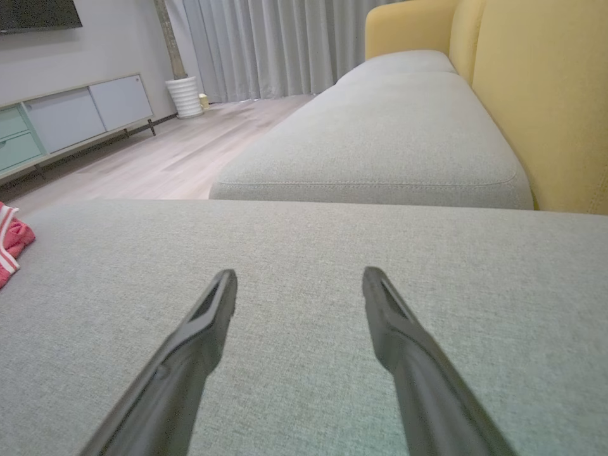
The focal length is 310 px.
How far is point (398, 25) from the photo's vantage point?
2.354 m

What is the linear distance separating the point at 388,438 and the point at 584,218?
28.6 centimetres

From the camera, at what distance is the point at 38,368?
0.188 metres

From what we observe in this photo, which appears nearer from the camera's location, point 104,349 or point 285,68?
point 104,349

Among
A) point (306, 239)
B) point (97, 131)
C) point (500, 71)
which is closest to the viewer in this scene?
point (306, 239)

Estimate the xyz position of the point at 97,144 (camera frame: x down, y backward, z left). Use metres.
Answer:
(-0.700, -2.585, 1.725)

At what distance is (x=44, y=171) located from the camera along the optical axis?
221.5 centimetres

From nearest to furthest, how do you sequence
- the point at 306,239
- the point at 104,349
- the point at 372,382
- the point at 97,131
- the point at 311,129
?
the point at 372,382, the point at 104,349, the point at 306,239, the point at 311,129, the point at 97,131

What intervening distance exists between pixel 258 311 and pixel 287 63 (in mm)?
3793

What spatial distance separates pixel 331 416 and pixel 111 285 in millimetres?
214

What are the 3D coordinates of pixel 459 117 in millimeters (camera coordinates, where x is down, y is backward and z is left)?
(-227, -667, -320)

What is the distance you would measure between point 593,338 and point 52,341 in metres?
0.337

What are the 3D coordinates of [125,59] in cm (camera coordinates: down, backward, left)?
(-149.5, -280.7, 159.1)

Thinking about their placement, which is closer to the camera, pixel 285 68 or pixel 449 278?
pixel 449 278

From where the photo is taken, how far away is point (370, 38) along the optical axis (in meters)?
2.486

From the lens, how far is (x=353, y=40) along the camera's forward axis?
325.4cm

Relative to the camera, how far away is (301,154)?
1.907 ft

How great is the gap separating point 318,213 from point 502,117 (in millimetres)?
639

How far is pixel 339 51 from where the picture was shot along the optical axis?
3.331 metres

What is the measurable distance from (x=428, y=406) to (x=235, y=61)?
13.697 ft

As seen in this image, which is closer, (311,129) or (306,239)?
(306,239)

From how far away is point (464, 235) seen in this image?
0.866 ft

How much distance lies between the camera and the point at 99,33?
256.7 centimetres
